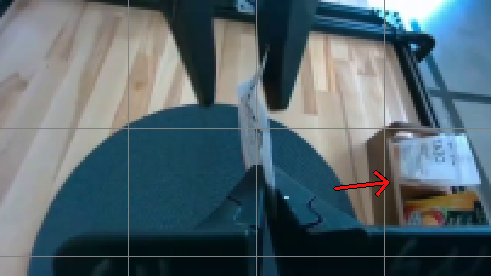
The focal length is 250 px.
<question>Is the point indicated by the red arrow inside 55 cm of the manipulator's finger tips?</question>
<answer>yes</answer>
